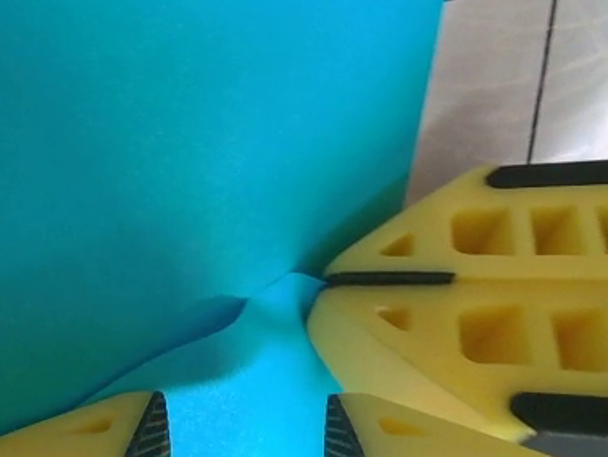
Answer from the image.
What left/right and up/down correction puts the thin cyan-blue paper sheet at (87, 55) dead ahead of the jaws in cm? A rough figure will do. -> 2 left; 5 up
